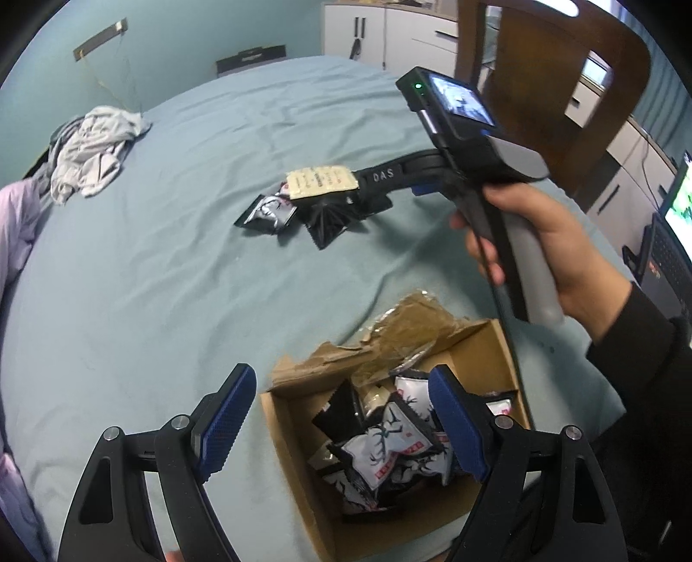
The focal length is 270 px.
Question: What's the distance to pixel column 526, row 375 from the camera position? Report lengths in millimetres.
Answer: 219

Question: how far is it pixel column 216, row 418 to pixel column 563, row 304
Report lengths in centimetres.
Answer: 20.8

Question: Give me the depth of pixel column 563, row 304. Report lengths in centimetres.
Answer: 14.0

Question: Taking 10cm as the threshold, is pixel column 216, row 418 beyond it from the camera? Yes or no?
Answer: No.

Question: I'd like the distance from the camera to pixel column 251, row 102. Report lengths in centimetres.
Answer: 45.9

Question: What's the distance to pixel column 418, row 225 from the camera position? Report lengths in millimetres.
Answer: 302

